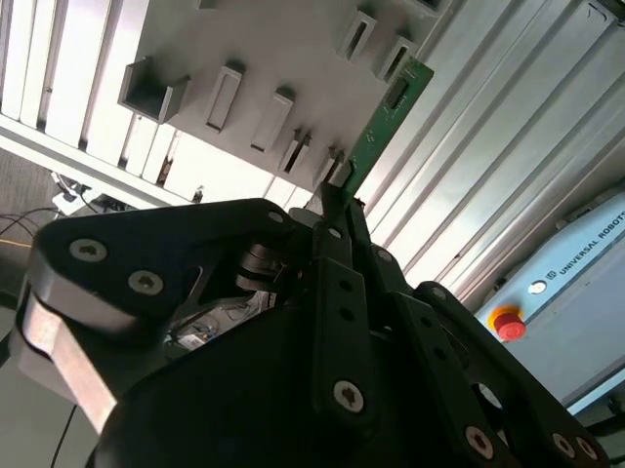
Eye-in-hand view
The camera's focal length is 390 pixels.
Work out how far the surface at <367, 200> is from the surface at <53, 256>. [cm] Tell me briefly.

Measured point to point, the surface at <367, 200> and the surface at <53, 256> are 34.2 centimeters apart.

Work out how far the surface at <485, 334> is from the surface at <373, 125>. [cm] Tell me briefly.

Measured point to point, the surface at <485, 334> and the surface at <373, 125> are 9.2 centimeters apart.

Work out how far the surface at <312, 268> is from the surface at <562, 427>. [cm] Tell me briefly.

Measured point to point, the surface at <312, 268> and the surface at <562, 427> are 6.8 centimeters apart.

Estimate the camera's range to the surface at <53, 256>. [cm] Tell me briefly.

From the viewpoint of this photo, the surface at <53, 256> is 7.0 centimeters away.

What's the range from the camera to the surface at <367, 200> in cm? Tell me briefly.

The distance from the camera to the surface at <367, 200> is 39.3 centimeters.

